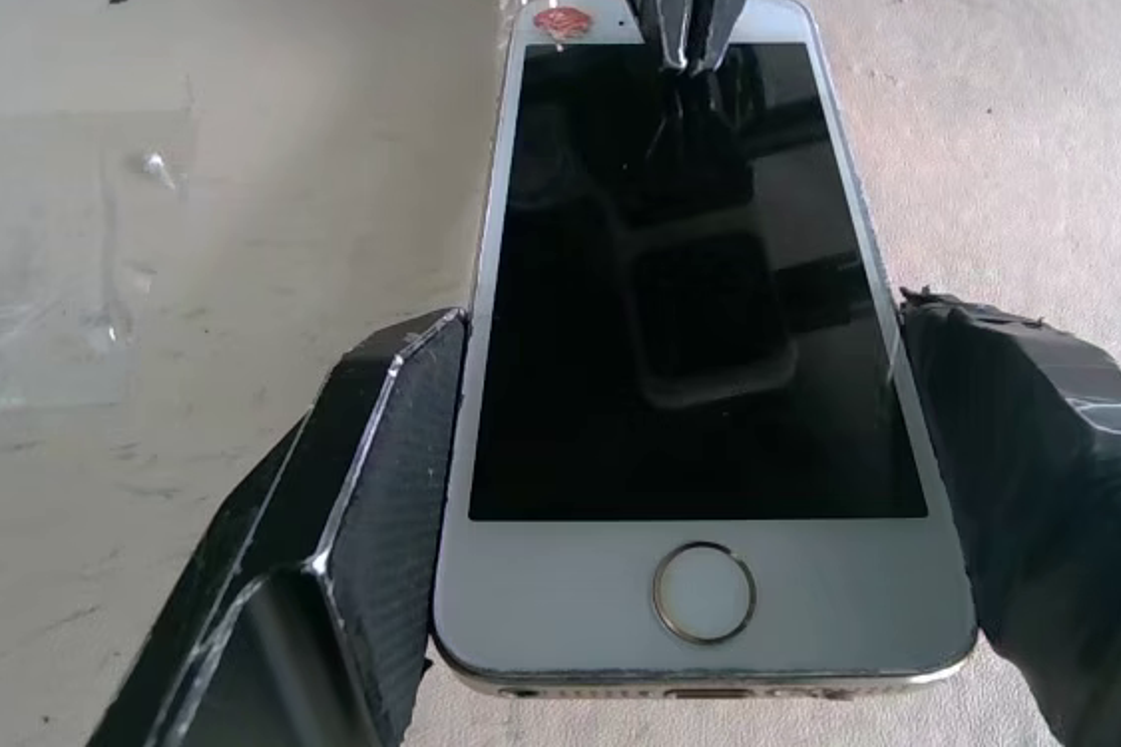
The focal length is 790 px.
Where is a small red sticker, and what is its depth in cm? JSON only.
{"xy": [564, 24], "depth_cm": 14.0}
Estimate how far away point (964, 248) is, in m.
0.146
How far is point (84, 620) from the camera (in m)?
0.113
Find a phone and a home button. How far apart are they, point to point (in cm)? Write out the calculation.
Phone: pixel (695, 498), depth ~ 8.3 cm
Home button: pixel (705, 586), depth ~ 7.8 cm
Offset across the image ~ 0.7 cm
Depth offset = 8.3 - 7.8 = 0.5 cm
Total distance = sqrt(offset across the image**2 + depth offset**2) = sqrt(0.7**2 + 0.5**2) = 0.9 cm
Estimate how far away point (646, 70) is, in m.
0.129
